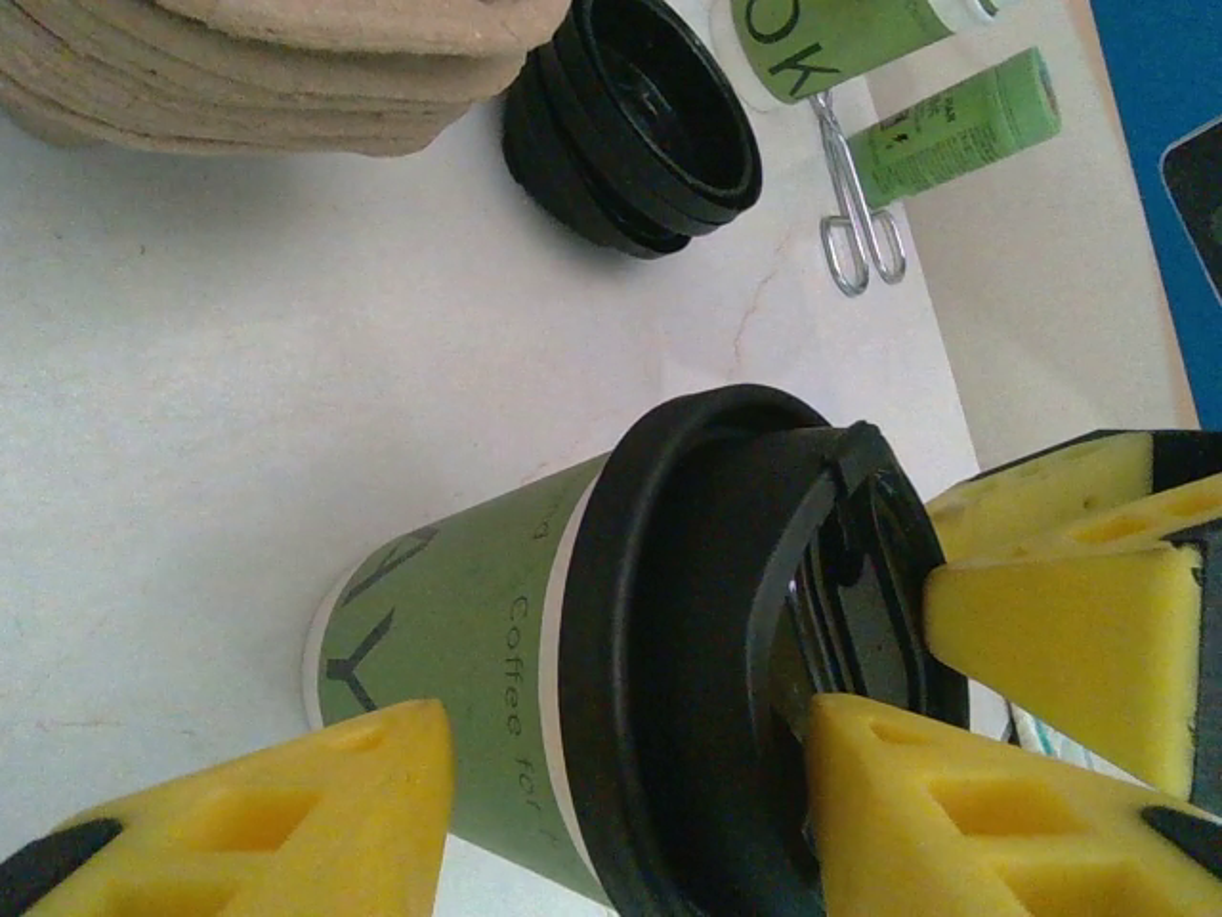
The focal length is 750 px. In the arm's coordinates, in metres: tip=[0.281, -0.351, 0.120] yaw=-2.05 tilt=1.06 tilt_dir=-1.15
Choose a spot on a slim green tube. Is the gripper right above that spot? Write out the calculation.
Slim green tube: pixel (999, 113)
Where the gripper would land: (624, 737)
Error right in the image ≈ 0.314 m
Error up in the image ≈ 0.302 m
Image right, in the arm's axes = (cos(yaw), sin(yaw)) = (cos(-2.05), sin(-2.05)) = (-0.461, -0.887)
Image up, in the arm's axes = (-sin(yaw), cos(yaw)) = (0.887, -0.461)
Move = error right × image right + error up × image up = 0.314 × (-0.461, -0.887) + 0.302 × (0.887, -0.461) = (0.123, -0.418) m
Goal = tip + move = (0.281, -0.351) + (0.123, -0.418) = (0.404, -0.769) m
Length of the move = √(0.123² + (-0.418)²) = 0.436 m
Lined up (within 0.02 m)? 0.436 ≥ 0.02, so no
